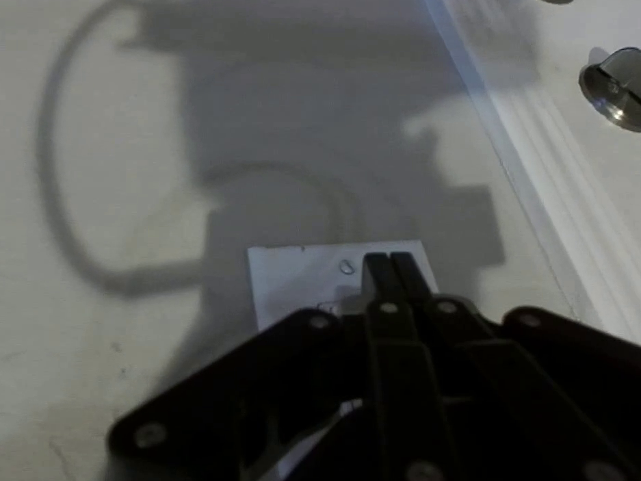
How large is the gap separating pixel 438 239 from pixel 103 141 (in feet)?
0.502

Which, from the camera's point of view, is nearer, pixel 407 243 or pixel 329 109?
pixel 407 243

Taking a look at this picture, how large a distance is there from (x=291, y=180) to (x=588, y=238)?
5.90 inches

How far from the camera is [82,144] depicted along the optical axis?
0.206m

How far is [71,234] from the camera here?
0.606ft

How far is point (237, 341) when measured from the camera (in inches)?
7.14

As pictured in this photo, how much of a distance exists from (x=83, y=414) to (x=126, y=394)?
0.046 ft

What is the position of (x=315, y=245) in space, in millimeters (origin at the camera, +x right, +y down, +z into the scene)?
(-2, 2, 212)

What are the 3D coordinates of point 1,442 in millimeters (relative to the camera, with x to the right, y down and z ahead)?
(-95, 60, 146)

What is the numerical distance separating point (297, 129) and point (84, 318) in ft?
0.424

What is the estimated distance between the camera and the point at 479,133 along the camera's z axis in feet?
0.914

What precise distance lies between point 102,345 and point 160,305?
2.4 cm

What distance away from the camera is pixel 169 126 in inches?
8.77

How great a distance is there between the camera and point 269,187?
221 millimetres

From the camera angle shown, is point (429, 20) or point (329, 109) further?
point (429, 20)

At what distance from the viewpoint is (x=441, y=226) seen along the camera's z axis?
23.6 centimetres

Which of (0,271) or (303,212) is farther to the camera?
(303,212)

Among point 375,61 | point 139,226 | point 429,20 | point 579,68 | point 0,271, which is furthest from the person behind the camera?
point 579,68

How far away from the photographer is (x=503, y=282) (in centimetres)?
22.9

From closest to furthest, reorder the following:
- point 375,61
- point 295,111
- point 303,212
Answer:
point 303,212, point 295,111, point 375,61

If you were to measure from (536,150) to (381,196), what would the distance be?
0.101 metres

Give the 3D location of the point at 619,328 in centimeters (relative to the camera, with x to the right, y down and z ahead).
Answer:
(13.3, 3.9, 22.8)

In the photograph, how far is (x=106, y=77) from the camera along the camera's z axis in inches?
8.94
